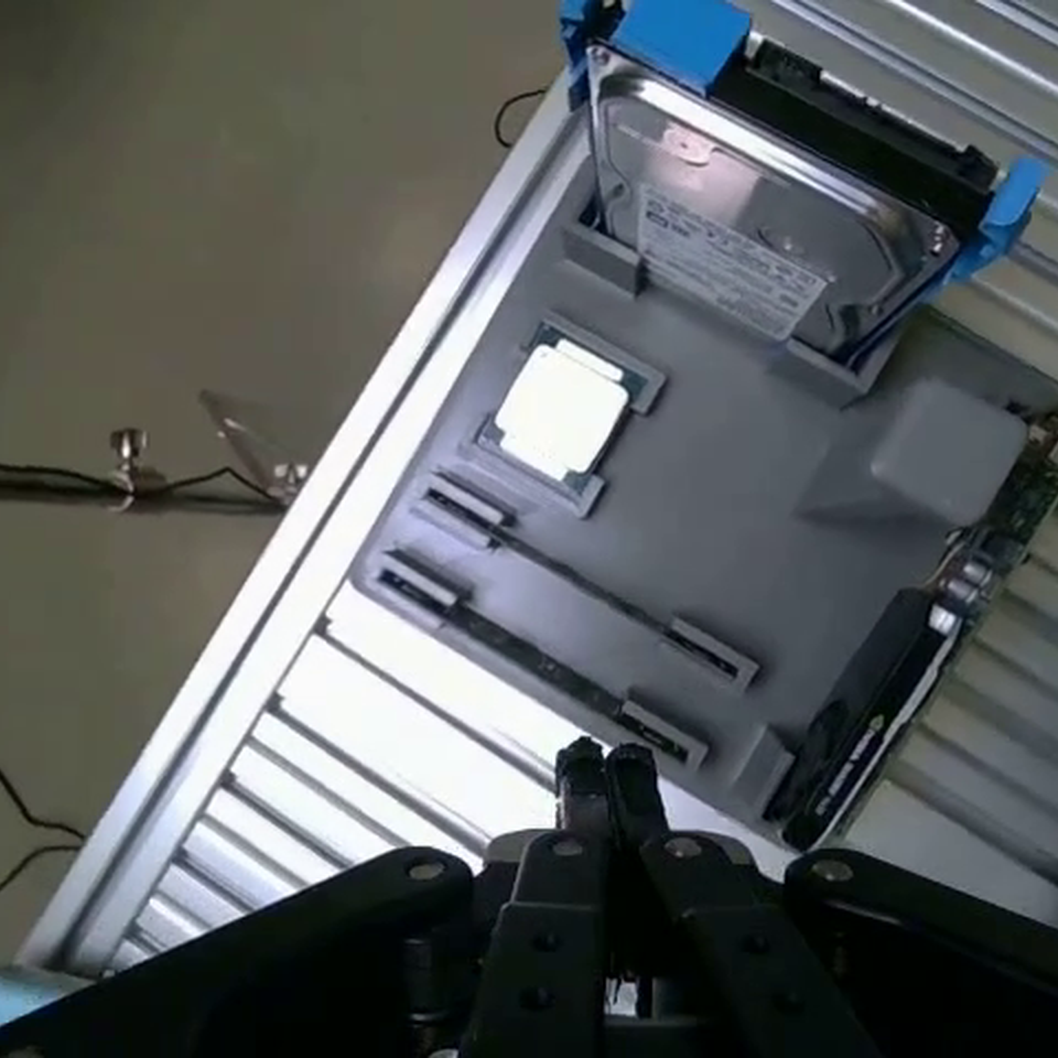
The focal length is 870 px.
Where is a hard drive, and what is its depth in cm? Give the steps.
Position in the image: (794, 208)
Endpoints: (591, 99), (941, 280)
Size in pixels = sqrt((941 - 591)^2 + (280 - 99)^2) = 394 px
Actual size ≈ 9.8 cm
Depth = focal length * actual size / size in pixels = 870 * 9.8 / 394 = 21.6 cm
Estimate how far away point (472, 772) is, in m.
0.353
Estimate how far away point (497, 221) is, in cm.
35.4
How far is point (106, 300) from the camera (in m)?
1.284
